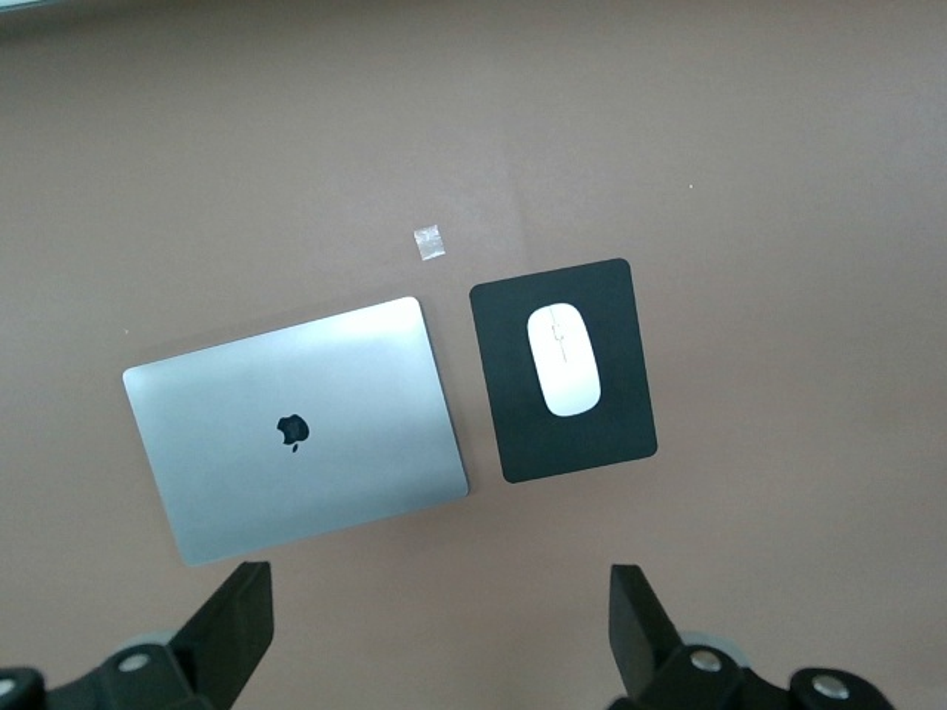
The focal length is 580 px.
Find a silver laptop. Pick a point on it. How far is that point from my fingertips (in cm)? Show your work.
Where the fingertips would meet: pixel (442, 578), depth: about 16.4 cm
Silver laptop: pixel (304, 429), depth: about 56.9 cm
Forward = object depth - fingertip depth = 56.9 - 16.4 = 40.5 cm
Right of the fingertips: about -16.3 cm
Down from the fingertips: about 0.6 cm
Distance = sqrt(forward^2 + right^2 + down^2) = sqrt(40.5^2 + (-16.3)^2 + 0.6^2) = 43.7 cm
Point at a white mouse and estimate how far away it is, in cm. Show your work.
Pixel: (560, 346)
Edge pixels: (550, 304), (578, 413)
Apparent span = sqrt((578 - 550)^2 + (413 - 304)^2) = 113 px
Real span: about 11.5 cm
Distance = focal length * real span / apparent span = 580 * 11.5 / 113 = 59.0 cm
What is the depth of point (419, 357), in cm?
56.6
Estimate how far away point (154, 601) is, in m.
0.60
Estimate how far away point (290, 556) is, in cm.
59.7
